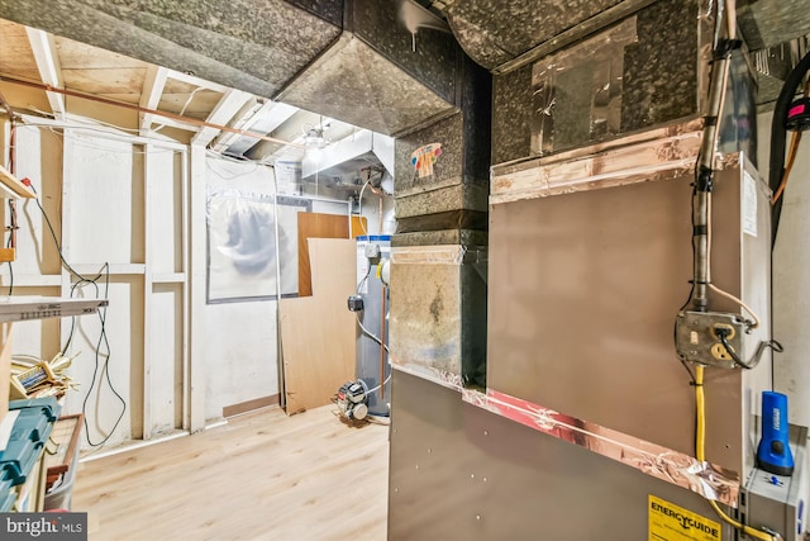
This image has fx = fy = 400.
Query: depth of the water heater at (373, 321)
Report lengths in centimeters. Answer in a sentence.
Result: The distance from the camera to the water heater at (373, 321) is 303.7 centimeters.
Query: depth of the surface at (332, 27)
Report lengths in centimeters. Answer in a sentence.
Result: The distance from the camera to the surface at (332, 27) is 122.0 centimeters.
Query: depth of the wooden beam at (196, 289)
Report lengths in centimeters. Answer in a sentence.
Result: The distance from the camera to the wooden beam at (196, 289) is 282.9 centimeters.
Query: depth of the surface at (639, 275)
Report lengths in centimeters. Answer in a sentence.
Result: The distance from the camera to the surface at (639, 275) is 110.1 centimeters.
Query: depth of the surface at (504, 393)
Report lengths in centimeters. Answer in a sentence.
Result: The distance from the camera to the surface at (504, 393) is 132.4 centimeters.
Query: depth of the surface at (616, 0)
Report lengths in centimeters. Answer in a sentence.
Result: The distance from the camera to the surface at (616, 0) is 112.0 centimeters.
